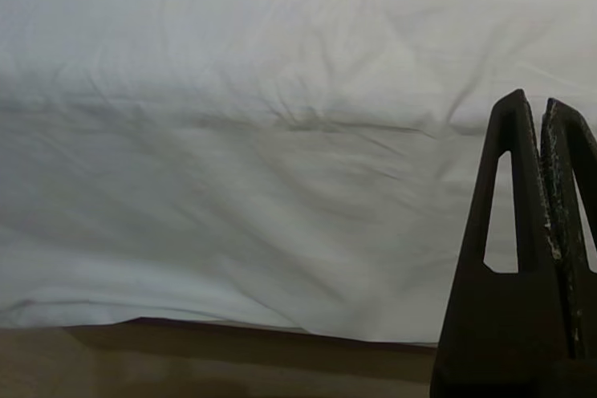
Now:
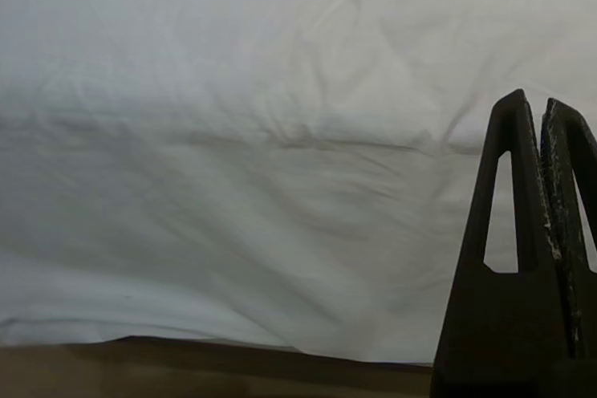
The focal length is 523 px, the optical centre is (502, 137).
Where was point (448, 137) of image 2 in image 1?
[451, 118]
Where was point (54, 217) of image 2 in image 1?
[68, 200]
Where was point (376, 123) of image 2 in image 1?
[381, 106]
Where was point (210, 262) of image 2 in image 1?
[219, 244]
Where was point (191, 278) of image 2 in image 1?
[200, 260]
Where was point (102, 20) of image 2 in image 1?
[116, 8]
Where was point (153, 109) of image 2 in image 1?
[166, 93]
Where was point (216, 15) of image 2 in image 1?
[226, 3]
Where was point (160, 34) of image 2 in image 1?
[172, 21]
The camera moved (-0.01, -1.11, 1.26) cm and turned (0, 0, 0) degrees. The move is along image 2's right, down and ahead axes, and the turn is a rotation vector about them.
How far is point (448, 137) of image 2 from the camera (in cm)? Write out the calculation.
Match in image 1: (451, 118)
Lens distortion: small
Corrected for the turn = (451, 118) rotated by (0, 0, 0) degrees = (451, 118)
Parallax in y = 118 - 137 = -19 px
Pixels from centre = 118 - 137 = -19 px
Depth = (focal length * move down - pixels from centre * move ahead) / parallax = (523 * (-1.11) - (-19) * 1.26) / (-19) = (-580.53 - (-23.94)) / (-19) = -556.59 / (-19) = 29.3 cm
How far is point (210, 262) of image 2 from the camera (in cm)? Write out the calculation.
Match in image 1: (219, 244)
Lens distortion: small
Corrected for the turn = (219, 244) rotated by (0, 0, 0) degrees = (219, 244)
Parallax in y = 244 - 262 = -18 px
Pixels from centre = 244 - 137 = 107 px
Depth = (focal length * move down - pixels from centre * move ahead) / parallax = (523 * (-1.11) - 107 * 1.26) / (-18) = (-580.53 - 134.82) / (-18) = -715.35 / (-18) = 39.7 cm
